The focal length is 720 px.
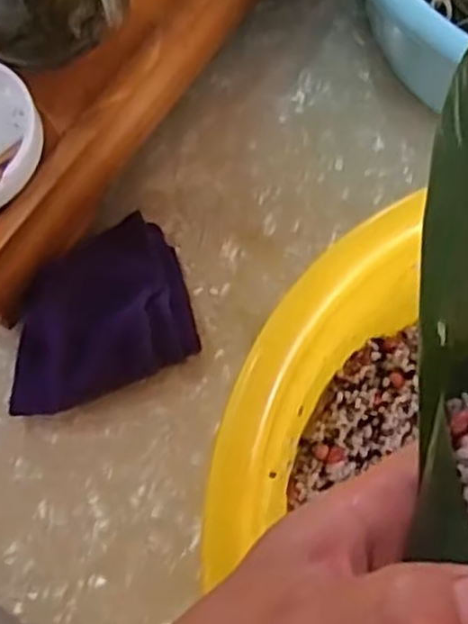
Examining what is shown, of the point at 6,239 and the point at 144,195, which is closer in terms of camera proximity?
the point at 6,239

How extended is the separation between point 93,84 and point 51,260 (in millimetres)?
99

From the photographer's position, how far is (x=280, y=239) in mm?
432

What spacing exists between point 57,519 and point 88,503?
18mm

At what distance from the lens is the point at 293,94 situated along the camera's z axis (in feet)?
1.512

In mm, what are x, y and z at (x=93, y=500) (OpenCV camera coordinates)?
(-75, 98, 390)

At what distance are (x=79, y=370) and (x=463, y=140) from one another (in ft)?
0.762

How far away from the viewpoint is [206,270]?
0.426m

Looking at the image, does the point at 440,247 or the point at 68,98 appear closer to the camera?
the point at 440,247

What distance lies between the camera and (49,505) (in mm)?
389

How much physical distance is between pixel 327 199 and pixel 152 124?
0.114 meters

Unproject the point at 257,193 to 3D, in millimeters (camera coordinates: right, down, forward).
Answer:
(14, -74, 439)

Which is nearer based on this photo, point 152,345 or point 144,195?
point 152,345

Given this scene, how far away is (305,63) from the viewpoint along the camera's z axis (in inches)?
18.50

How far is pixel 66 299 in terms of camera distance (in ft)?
1.249

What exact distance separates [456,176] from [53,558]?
0.283 m

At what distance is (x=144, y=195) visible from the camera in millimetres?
433

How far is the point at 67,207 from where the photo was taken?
38.2cm

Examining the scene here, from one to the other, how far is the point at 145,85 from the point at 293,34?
0.142m

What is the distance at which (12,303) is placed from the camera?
0.389 m

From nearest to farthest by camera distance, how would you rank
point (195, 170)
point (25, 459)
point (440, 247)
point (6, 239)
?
point (440, 247), point (6, 239), point (25, 459), point (195, 170)

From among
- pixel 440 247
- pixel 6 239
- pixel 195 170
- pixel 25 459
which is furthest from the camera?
pixel 195 170

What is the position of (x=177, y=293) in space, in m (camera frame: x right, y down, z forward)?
(-0.032, -0.011, 0.398)
